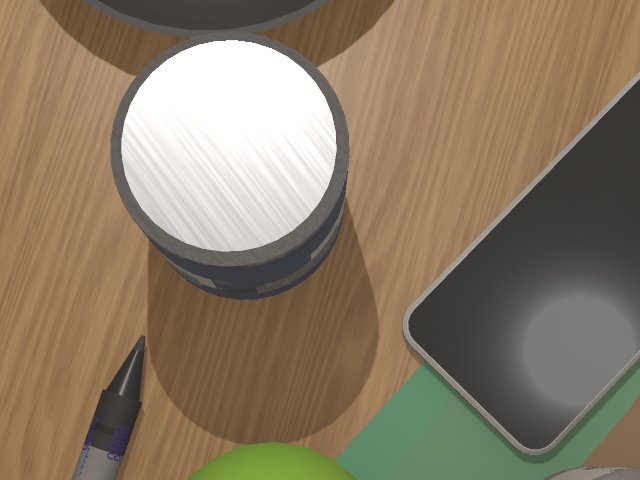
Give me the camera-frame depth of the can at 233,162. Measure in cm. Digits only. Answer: 46.0
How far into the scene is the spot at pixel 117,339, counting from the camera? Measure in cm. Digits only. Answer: 56.2
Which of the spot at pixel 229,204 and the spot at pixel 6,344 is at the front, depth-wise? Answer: spot at pixel 229,204
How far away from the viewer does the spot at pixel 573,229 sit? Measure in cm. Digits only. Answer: 55.8
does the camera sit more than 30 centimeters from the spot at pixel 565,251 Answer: yes
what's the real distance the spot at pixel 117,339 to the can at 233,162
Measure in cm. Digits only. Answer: 12.9
